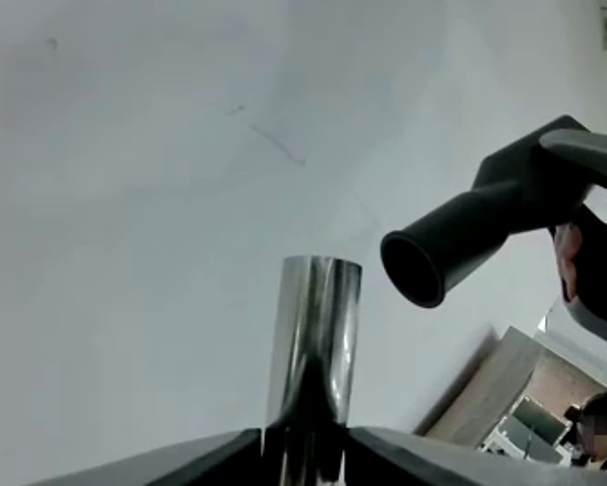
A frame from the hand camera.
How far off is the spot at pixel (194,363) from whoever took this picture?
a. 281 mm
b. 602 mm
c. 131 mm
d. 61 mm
a. 281 mm

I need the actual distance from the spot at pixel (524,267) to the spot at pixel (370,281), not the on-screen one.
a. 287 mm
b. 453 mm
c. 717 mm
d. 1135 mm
c. 717 mm

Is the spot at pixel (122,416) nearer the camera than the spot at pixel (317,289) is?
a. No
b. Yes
a. No

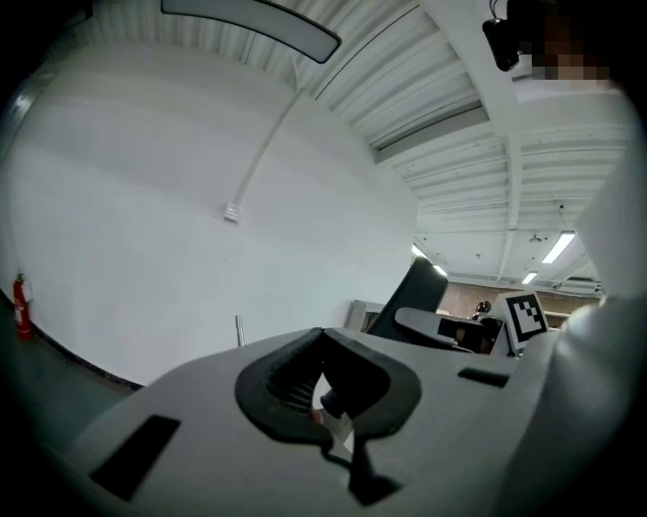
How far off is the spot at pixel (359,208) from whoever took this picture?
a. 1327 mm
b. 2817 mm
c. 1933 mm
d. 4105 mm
a. 1327 mm

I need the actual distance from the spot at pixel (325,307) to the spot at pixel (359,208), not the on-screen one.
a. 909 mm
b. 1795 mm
a. 909 mm

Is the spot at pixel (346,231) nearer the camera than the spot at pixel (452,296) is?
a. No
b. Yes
b. Yes

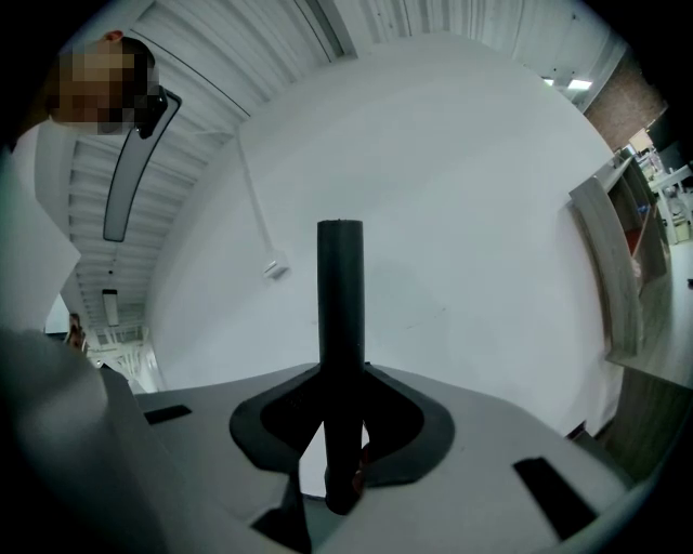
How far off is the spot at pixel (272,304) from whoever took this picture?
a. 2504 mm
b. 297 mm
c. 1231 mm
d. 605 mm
d. 605 mm

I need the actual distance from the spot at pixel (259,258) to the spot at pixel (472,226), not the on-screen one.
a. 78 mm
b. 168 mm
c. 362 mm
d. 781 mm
d. 781 mm

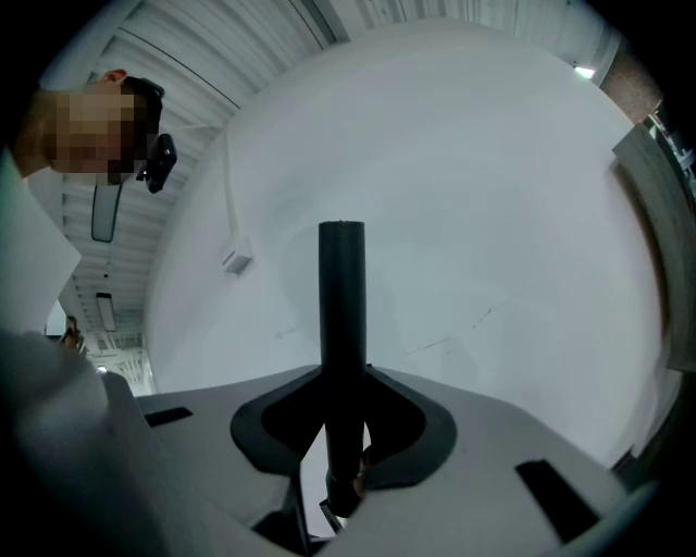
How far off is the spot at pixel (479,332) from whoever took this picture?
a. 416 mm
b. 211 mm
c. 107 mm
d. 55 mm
b. 211 mm

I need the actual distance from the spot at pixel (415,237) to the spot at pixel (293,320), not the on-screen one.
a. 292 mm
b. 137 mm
a. 292 mm

